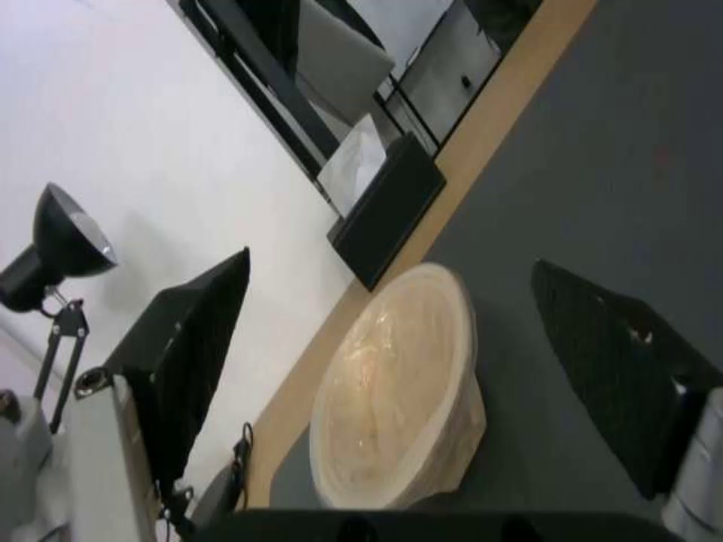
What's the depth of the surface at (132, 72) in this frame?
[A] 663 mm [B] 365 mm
A

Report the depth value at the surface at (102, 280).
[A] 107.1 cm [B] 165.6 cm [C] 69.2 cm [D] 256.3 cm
C

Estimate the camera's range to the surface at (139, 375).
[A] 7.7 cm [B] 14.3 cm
A

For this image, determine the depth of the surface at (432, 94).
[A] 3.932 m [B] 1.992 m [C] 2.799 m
C

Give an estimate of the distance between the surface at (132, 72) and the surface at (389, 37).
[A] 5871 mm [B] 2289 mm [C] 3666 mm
B

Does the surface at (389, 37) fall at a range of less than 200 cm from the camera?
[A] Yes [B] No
B

